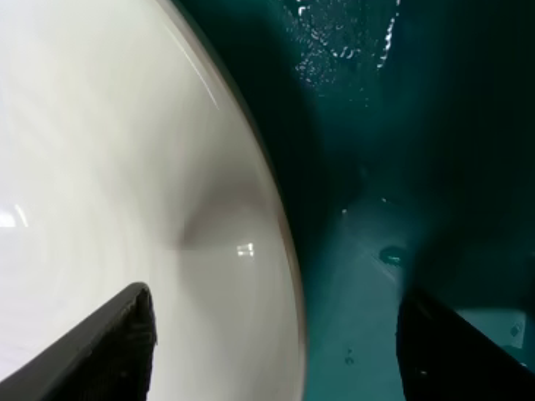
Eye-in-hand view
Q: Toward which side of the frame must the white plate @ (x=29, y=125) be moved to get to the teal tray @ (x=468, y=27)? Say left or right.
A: right
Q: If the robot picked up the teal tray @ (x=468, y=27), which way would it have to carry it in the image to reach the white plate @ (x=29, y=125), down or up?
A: down
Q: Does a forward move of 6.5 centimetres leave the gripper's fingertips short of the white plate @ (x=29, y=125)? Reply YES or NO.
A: NO
